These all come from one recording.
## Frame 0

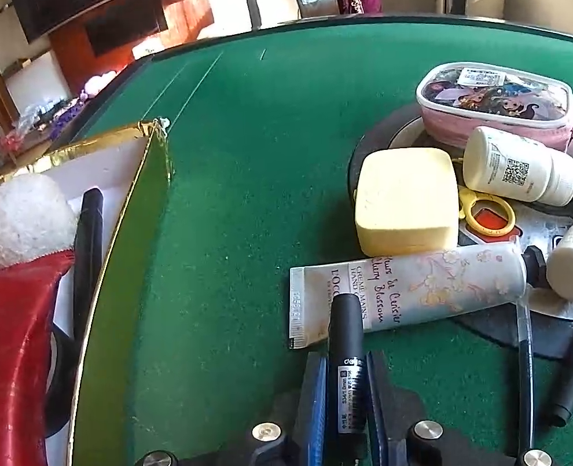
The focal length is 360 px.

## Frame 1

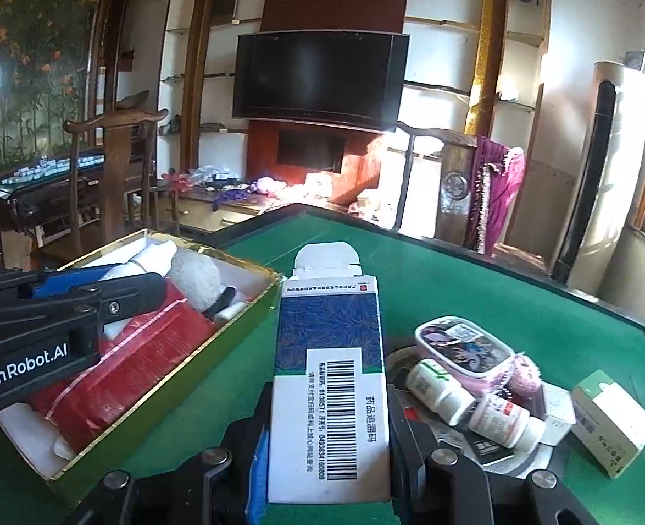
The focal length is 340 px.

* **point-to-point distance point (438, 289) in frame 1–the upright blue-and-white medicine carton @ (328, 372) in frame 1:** 428mm
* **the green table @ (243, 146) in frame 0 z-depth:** 248mm
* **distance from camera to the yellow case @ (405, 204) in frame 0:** 146mm
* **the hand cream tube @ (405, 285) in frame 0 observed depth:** 128mm
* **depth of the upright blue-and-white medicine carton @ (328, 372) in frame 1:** 96mm
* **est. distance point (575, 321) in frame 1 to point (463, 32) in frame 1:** 2077mm
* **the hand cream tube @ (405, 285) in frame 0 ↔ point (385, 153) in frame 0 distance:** 78mm
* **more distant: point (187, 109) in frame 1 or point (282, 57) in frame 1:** point (187, 109) in frame 1
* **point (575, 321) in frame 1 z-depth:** 448mm
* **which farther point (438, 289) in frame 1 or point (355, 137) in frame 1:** point (355, 137) in frame 1
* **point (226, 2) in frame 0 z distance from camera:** 1747mm
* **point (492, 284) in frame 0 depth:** 116mm
